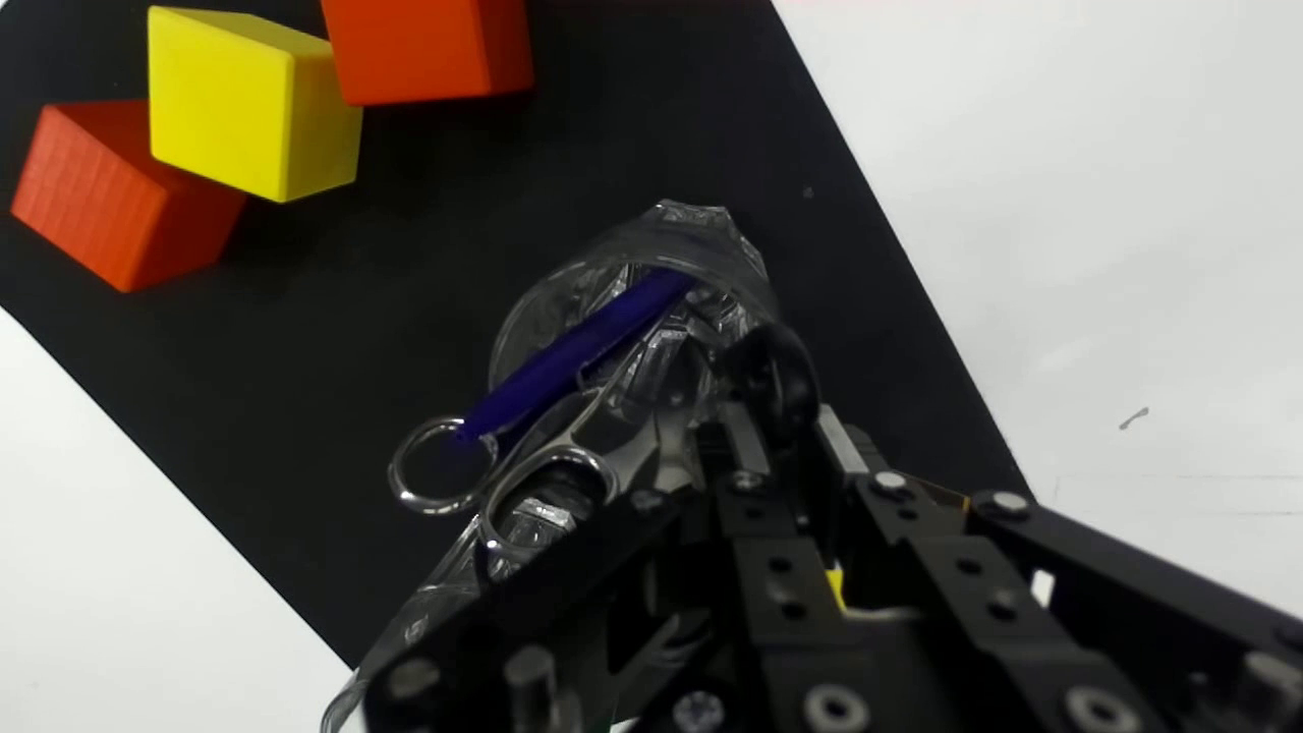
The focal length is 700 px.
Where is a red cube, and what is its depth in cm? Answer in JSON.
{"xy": [412, 51], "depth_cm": 21.3}
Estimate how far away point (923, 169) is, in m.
0.252
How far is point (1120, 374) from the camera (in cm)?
27.1
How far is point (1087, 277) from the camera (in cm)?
25.8
